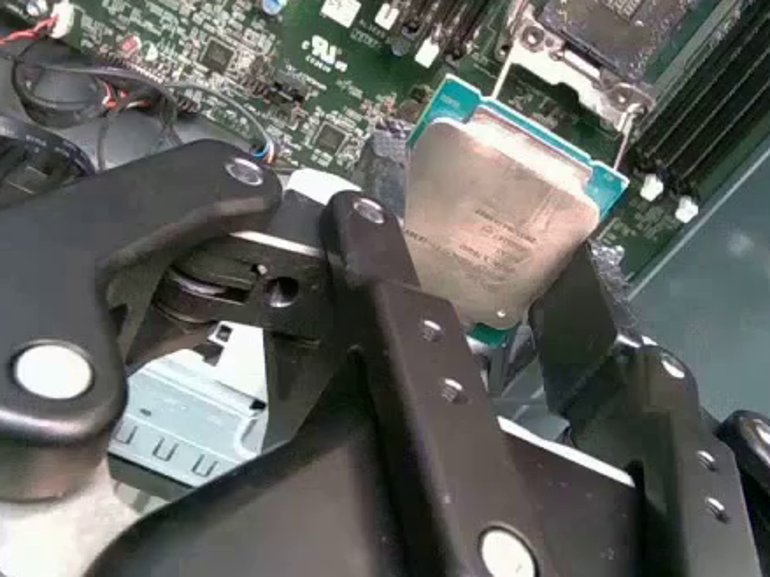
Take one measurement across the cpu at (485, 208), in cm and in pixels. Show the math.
True size ≈ 4.1 cm
Edges: (405, 151), (563, 264)
Size in pixels = √((563 - 405)² + (264 - 151)²) = 194 px
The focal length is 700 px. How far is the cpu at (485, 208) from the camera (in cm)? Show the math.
Depth = focal length × true size / size in pixels = 700 × 4.1 / 194 = 14.8 cm
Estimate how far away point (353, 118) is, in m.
0.330
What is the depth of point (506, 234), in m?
0.144
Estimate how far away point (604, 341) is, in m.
0.127
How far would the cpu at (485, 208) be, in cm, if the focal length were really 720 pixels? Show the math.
Depth = focal length × true size / size in pixels = 720 × 4.1 / 194 = 15.2 cm
